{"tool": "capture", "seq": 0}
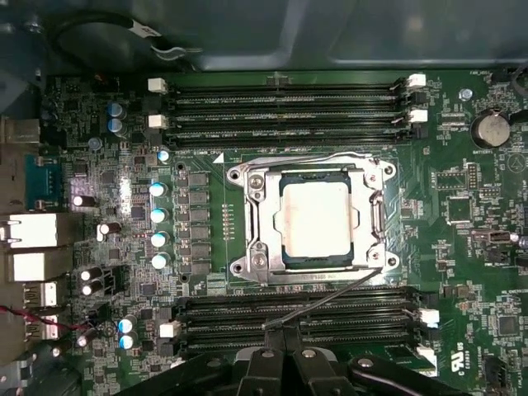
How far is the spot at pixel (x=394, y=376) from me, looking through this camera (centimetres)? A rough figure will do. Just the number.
9
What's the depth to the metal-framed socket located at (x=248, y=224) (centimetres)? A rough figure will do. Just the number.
19
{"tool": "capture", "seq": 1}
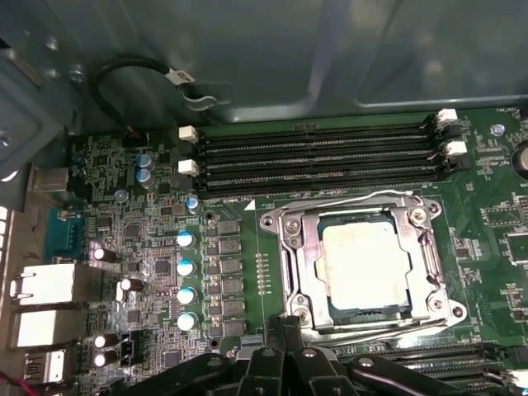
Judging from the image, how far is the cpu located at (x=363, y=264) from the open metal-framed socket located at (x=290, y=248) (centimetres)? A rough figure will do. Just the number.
4
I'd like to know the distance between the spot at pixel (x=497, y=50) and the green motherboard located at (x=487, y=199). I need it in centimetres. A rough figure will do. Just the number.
8
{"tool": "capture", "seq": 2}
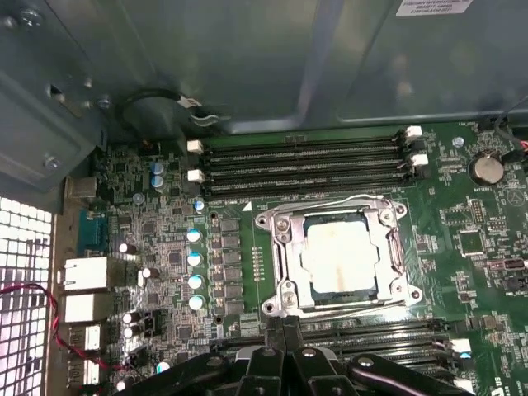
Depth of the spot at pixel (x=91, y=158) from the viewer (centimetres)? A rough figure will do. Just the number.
23
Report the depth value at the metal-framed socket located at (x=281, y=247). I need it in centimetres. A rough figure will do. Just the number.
21
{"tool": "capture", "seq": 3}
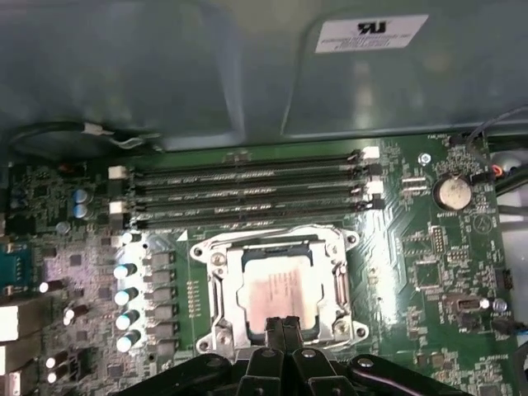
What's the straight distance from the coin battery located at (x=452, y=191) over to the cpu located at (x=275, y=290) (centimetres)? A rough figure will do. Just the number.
13
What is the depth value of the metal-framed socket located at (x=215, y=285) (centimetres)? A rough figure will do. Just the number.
20
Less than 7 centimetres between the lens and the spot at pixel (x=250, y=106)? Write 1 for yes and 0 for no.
0
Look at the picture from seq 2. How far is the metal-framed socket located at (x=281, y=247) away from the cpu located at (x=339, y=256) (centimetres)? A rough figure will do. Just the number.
4
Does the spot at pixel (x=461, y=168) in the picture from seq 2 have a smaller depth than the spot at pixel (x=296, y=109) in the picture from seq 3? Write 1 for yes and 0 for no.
0
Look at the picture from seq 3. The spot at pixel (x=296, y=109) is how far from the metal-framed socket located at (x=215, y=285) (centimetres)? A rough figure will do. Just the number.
11
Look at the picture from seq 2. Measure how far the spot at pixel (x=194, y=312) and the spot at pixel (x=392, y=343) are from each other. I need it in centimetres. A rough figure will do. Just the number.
13
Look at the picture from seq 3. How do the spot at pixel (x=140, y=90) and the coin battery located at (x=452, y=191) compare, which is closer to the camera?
spot at pixel (x=140, y=90)
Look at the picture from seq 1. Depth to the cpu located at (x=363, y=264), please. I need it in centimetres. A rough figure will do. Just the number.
17
